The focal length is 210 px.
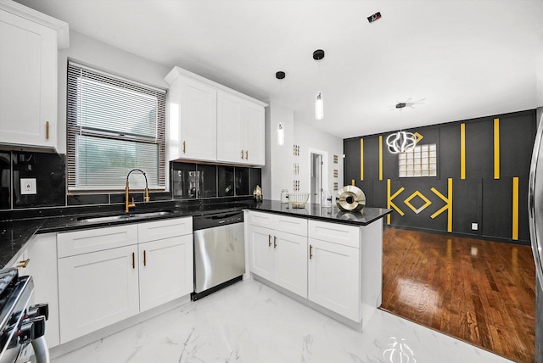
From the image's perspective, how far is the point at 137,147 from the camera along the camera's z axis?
2342 millimetres

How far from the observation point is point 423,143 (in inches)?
201

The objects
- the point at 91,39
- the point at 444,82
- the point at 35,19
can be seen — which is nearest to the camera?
the point at 35,19

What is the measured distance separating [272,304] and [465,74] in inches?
142

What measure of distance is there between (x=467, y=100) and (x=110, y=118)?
5182 millimetres

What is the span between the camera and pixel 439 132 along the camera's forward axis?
4.86 meters

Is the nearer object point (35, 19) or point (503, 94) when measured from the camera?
point (35, 19)

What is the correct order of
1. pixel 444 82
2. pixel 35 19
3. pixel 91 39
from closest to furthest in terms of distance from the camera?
pixel 35 19 → pixel 91 39 → pixel 444 82

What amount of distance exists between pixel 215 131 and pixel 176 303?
6.27ft

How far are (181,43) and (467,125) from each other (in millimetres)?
5762

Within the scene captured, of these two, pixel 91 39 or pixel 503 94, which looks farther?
pixel 503 94

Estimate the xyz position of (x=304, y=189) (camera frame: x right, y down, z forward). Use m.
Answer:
(0.74, 0.18, 4.67)

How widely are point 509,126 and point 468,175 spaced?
1.12m

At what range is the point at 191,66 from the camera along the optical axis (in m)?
2.48

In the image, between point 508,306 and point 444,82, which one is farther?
point 444,82

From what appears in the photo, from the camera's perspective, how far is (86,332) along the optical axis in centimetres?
150

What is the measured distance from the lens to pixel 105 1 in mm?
1596

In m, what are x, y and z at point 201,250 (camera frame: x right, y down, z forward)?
(-0.71, 0.70, 2.10)

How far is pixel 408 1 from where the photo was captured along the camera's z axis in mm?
1592

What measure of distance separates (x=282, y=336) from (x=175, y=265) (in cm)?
112

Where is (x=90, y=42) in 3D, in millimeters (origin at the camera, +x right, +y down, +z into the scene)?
(-1741, -1334, 1990)

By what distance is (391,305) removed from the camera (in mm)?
2064

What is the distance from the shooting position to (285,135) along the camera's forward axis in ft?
12.2
